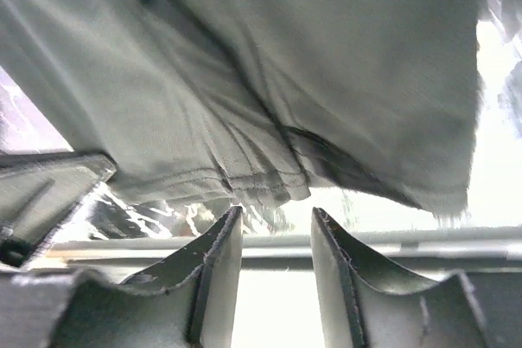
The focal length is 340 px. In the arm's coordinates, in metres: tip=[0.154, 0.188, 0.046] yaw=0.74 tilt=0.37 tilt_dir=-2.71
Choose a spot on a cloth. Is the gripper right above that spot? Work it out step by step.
Cloth: at (257, 81)
Going straight down, the gripper lands at: (298, 168)
Gap right in the image ≈ -0.022 m
Gap up in the image ≈ 0.042 m
Image right, in the arm's axes = (cos(yaw), sin(yaw)) = (cos(0.74), sin(0.74)) = (0.738, 0.674)
Image up, in the arm's axes = (-sin(yaw), cos(yaw)) = (-0.674, 0.738)
Move = gap right × image right + gap up × image up = -0.022 × (0.738, 0.674) + 0.042 × (-0.674, 0.738) = (-0.045, 0.016) m
New position = tip + move = (0.154, 0.188) + (-0.045, 0.016) = (0.109, 0.204) m
Length of the move = √((-0.045)² + 0.016²) = 0.048 m
Lined up (within 0.02 m)? 0.048 ≥ 0.02, so no
